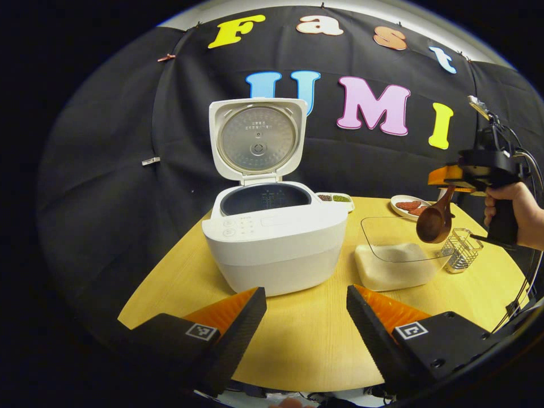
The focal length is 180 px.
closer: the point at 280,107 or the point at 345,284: the point at 345,284
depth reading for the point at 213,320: 0.087 metres
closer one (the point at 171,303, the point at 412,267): the point at 412,267
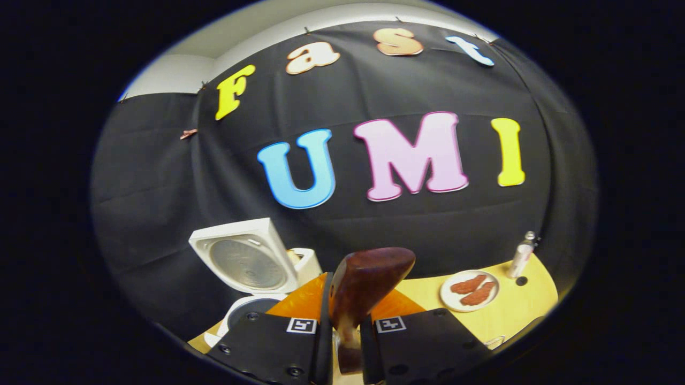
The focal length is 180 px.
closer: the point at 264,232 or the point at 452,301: the point at 264,232
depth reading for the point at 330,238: 0.663 metres
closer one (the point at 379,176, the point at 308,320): the point at 308,320
